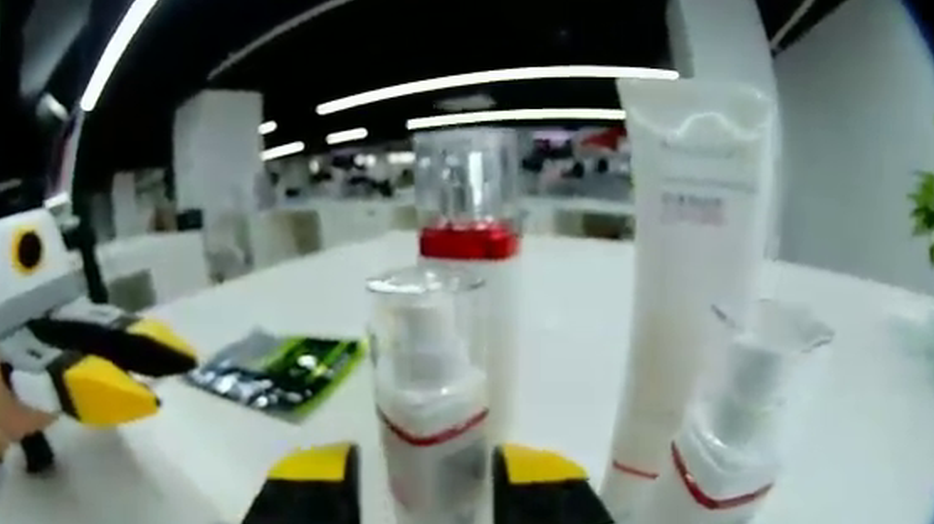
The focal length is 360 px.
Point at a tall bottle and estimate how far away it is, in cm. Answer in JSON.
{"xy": [425, 308], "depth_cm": 8.6}
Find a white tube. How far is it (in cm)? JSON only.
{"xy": [701, 136], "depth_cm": 8.0}
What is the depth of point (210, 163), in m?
3.437
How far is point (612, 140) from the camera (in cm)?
399.4
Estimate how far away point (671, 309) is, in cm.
9.9
